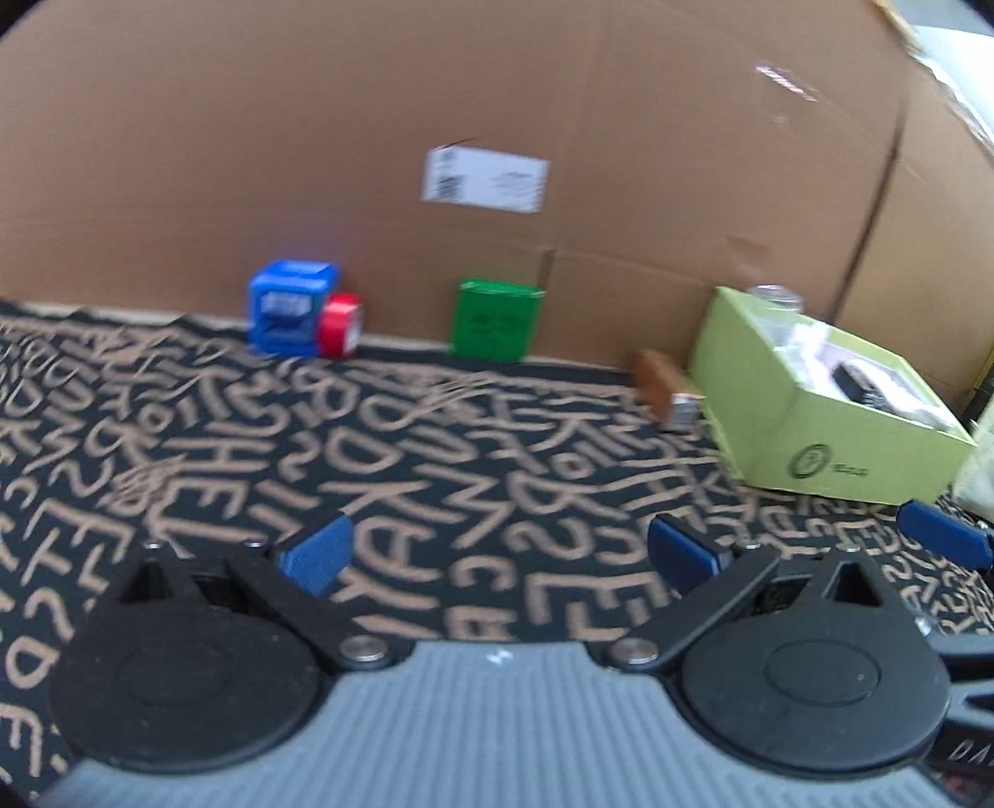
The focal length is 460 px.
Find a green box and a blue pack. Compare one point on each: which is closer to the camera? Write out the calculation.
Green box: pixel (495, 315), depth ≈ 35.1 cm
Blue pack: pixel (287, 293), depth ≈ 28.2 cm
Compare the depths: 28.2 < 35.1
Closer to the camera: blue pack
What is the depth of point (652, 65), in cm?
25.9
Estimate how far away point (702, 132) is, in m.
0.293
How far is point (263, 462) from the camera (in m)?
0.222
